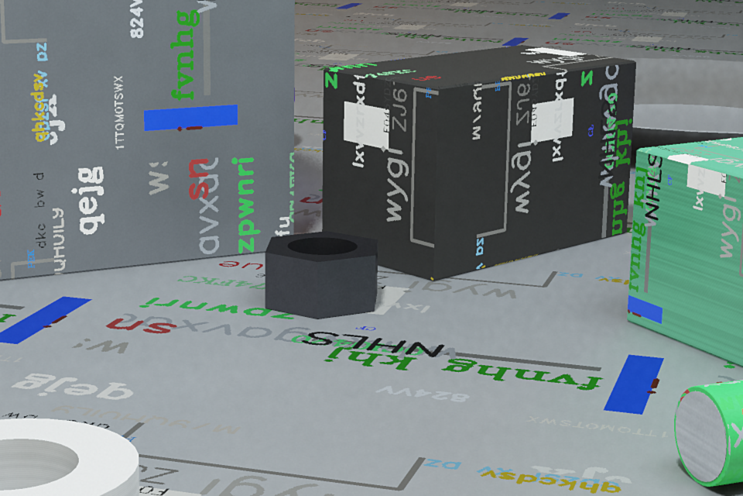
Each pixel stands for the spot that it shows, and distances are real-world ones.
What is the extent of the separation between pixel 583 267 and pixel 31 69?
0.728ft

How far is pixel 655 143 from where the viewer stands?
0.82 meters

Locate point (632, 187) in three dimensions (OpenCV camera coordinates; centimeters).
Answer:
(12.5, -2.9, 77.7)

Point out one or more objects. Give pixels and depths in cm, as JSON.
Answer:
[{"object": "nut", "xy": [321, 274], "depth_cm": 55.6}]

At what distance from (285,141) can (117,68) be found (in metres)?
0.07

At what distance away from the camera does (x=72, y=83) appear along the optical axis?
59.4 centimetres

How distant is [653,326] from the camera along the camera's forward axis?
1.807 feet

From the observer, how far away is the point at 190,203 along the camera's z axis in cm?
62.6

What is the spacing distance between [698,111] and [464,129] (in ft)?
1.31

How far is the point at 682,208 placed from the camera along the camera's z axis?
1.744ft

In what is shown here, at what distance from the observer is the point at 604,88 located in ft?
2.15

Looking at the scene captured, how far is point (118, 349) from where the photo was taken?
525 millimetres

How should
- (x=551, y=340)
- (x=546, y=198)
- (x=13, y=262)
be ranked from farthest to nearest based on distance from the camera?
(x=546, y=198)
(x=13, y=262)
(x=551, y=340)

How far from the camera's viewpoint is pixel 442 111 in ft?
1.95

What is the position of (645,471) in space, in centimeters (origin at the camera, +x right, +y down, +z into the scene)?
(7.2, 5.9, 43.1)

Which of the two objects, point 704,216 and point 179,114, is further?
point 179,114

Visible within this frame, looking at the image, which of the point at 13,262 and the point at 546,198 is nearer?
the point at 13,262

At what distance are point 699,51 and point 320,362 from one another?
0.82 m
